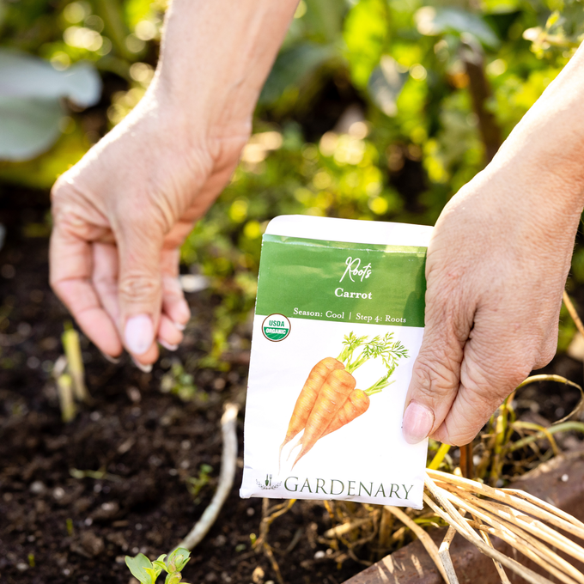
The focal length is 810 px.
How wide does the hand have to open to take the seed packet?
=> 69mm.
Estimate depth: the seed packet.
=> 348mm.
Tell me the actual length of the seed packet.
=> 119mm.
